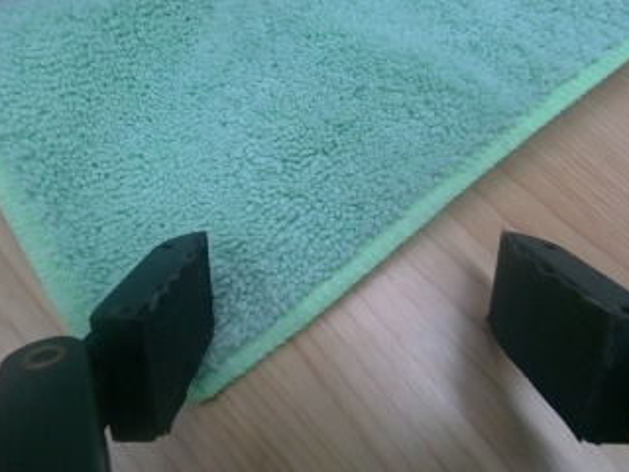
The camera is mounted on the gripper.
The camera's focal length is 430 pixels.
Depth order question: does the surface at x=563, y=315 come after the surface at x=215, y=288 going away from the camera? No
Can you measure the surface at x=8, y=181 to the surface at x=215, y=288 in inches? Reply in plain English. Around 2.5 in, point to point.
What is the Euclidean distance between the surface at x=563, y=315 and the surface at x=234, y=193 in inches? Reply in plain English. They're about 2.9 in apart.
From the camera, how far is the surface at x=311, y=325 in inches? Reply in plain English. Its depth is about 4.0 in.
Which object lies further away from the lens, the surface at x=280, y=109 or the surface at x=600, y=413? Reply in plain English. The surface at x=280, y=109 is further away.
